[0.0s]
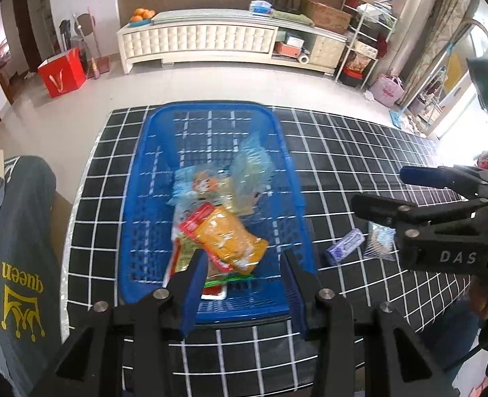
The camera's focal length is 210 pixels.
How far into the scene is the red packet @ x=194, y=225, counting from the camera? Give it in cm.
About 27.0 cm
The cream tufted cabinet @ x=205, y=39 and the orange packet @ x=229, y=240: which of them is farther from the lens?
The cream tufted cabinet
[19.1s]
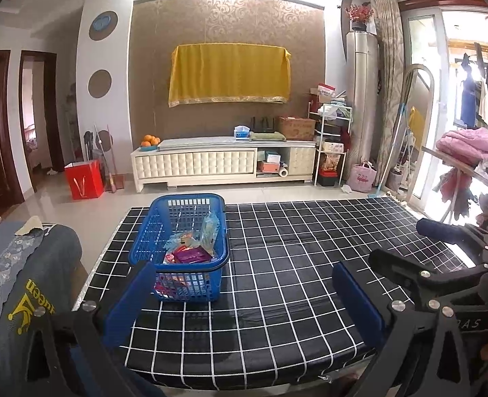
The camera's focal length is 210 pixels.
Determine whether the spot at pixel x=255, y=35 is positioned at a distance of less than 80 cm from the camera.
No
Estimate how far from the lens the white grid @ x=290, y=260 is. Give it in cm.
About 50.1 cm
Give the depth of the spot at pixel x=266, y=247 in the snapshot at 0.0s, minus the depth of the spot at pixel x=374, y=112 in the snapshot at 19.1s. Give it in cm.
-144.0 cm
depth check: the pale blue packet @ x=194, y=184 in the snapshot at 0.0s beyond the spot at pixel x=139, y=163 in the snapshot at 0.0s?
Yes
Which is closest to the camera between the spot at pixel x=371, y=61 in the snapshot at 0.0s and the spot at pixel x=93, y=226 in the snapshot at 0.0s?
The spot at pixel x=93, y=226 in the snapshot at 0.0s
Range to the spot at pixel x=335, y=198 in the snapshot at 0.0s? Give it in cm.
About 36.7 cm
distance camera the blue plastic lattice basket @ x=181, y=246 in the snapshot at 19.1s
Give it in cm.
About 46.7 cm
